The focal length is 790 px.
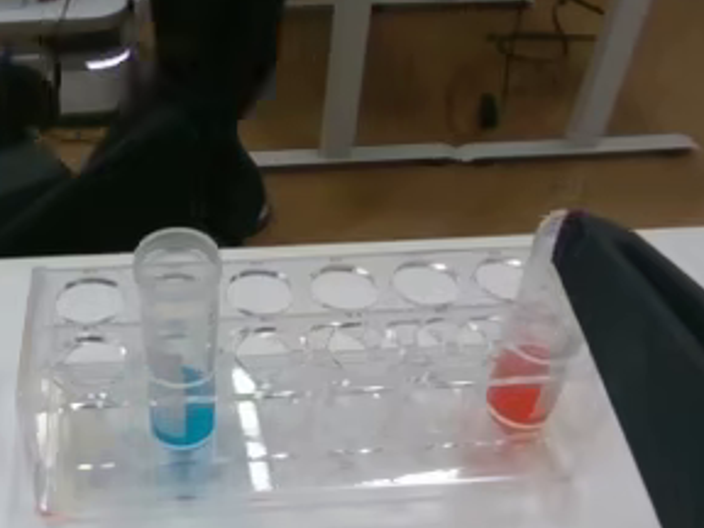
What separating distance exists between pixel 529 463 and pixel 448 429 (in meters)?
0.04

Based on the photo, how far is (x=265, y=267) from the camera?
365 millimetres

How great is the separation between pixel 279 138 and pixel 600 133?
740mm

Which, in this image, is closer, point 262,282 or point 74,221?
point 262,282

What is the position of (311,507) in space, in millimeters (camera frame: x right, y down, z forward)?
(-18, 103, 337)

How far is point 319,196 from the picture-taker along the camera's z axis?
177.2 centimetres

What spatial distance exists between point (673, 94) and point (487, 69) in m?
0.48

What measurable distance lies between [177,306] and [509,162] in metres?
1.77

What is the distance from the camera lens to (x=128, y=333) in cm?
32.1

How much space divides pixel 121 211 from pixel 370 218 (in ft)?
3.68

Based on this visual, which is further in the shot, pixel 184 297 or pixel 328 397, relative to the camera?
pixel 328 397

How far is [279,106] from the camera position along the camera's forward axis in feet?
6.83

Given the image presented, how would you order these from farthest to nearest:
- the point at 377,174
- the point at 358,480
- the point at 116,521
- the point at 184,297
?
the point at 377,174, the point at 358,480, the point at 116,521, the point at 184,297

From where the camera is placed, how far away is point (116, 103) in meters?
1.90

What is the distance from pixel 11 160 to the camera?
23.79 inches

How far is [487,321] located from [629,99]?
2.08m

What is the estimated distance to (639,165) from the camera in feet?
6.61

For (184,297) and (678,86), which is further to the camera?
(678,86)

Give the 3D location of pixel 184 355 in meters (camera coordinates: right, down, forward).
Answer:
(-0.061, 0.034, 0.284)

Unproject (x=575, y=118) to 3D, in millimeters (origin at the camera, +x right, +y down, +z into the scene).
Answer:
(500, -337, 1969)

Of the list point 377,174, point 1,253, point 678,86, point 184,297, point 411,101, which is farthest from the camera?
point 678,86

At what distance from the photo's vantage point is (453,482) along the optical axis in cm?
35.9

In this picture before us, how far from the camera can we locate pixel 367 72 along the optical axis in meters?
2.28
